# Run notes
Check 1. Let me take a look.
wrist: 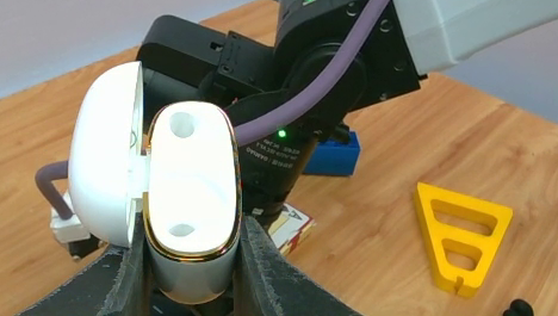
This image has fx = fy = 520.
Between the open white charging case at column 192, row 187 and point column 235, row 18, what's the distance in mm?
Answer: About 803 mm apart.
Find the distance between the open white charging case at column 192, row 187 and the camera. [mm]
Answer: Roughly 122 mm from the viewpoint.
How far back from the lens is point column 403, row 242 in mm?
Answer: It's 533 mm away.
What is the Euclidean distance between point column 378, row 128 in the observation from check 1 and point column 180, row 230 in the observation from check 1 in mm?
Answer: 586 mm
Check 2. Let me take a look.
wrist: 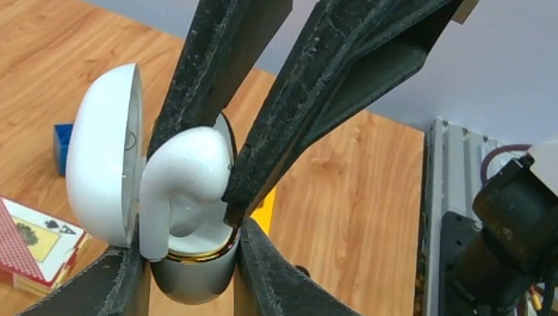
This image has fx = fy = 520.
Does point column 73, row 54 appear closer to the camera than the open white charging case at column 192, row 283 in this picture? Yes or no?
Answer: no
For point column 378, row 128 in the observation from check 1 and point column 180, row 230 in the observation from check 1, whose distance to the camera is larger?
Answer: It's point column 378, row 128 in the observation from check 1.
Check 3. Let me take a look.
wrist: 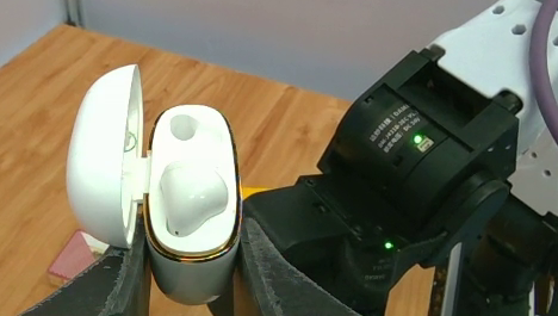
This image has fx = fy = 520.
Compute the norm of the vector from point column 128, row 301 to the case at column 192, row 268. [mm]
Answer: Approximately 26 mm.
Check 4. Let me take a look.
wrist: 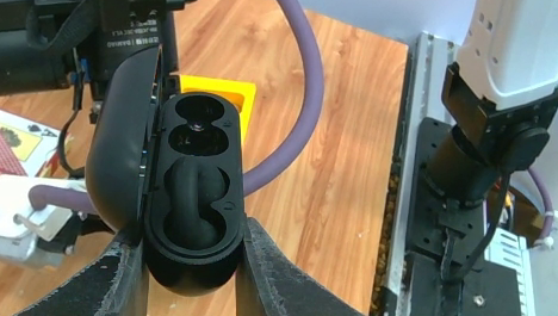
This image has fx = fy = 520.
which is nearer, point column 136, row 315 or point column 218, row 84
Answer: That would be point column 136, row 315.
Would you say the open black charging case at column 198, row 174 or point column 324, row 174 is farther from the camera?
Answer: Point column 324, row 174.
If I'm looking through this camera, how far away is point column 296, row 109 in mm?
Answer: Somewhere near 586 mm.
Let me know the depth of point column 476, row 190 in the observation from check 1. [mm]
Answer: About 611 mm from the camera.
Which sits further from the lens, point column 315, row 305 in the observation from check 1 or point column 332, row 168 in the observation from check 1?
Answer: Point column 332, row 168 in the observation from check 1 sits farther back.
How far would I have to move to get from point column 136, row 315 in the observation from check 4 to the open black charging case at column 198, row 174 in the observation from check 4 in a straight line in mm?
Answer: The distance is about 42 mm.
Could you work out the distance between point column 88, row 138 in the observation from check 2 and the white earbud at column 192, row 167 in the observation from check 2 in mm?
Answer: Just about 27 mm.
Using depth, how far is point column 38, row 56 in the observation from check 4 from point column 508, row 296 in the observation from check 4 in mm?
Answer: Estimated: 433 mm.
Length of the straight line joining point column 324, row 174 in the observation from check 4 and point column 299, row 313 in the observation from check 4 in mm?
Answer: Estimated: 446 mm.
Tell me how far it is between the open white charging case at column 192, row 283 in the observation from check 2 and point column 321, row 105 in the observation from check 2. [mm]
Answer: About 48 mm apart.
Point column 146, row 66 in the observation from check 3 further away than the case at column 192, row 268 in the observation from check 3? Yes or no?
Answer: yes
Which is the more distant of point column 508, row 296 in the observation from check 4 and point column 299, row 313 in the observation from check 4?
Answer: Point column 508, row 296 in the observation from check 4 sits farther back.
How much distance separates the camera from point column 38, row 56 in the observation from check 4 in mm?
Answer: Depth: 270 mm.
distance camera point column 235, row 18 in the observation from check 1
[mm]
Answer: Roughly 884 mm from the viewpoint.
